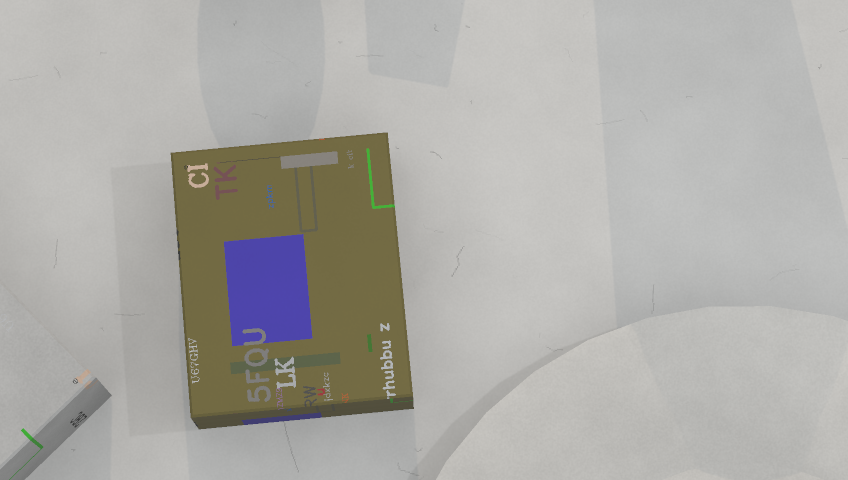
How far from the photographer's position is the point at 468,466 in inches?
29.96

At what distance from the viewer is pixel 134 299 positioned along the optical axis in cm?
79.0

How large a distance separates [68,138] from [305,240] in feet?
0.32

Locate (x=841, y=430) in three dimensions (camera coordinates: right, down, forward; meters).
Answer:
(0.136, 0.062, 0.770)

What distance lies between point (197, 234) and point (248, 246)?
0.02 metres

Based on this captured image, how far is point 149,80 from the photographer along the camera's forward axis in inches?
31.75

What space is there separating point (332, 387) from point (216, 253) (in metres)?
0.06

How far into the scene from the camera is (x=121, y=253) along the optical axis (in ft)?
2.60

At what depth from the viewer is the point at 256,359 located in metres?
0.76

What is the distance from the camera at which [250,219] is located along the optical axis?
76.6 cm

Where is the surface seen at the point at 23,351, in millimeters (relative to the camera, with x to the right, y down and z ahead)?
(-127, 35, 746)

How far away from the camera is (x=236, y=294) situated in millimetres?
761

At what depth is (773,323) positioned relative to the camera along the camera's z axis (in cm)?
77.1

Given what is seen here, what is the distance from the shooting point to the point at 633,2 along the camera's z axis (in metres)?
0.81

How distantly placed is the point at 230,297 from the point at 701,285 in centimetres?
15.8

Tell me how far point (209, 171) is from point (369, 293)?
0.07 meters

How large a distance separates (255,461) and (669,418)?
0.14 meters

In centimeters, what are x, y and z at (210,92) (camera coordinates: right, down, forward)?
(-7.3, -5.0, 80.6)
